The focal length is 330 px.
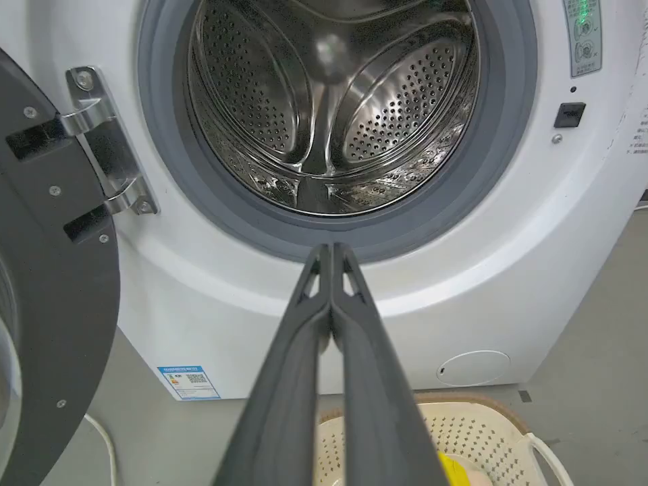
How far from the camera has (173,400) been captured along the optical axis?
611 millimetres

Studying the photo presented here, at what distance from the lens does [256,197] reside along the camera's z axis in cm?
43.2

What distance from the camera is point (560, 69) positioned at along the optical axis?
0.255 metres

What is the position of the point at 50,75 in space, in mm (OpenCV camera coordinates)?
(-218, -134, 259)

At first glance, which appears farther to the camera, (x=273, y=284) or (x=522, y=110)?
(x=273, y=284)

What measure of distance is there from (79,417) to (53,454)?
0.117 feet

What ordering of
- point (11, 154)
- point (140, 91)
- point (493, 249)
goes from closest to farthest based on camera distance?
1. point (11, 154)
2. point (140, 91)
3. point (493, 249)

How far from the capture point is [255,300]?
42.7 cm

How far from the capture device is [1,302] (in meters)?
0.240

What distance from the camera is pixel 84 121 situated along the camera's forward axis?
263 mm

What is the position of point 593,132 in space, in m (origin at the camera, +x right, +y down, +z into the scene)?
(0.247, -0.101, 0.284)

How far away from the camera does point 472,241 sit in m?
0.371

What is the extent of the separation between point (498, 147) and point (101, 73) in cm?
34.9

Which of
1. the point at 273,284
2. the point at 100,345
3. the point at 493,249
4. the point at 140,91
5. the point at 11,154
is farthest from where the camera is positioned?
the point at 273,284

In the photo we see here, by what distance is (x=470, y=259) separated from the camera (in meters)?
0.387

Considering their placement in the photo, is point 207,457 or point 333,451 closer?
point 333,451

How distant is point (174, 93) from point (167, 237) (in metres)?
0.159

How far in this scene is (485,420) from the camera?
426mm

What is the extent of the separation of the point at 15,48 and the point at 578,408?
2.752 ft

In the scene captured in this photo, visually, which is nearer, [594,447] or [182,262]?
[182,262]

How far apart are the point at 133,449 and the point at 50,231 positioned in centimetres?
47.3

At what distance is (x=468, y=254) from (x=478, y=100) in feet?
0.563

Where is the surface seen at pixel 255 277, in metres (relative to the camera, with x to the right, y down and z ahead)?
(-0.085, 0.043, 0.414)
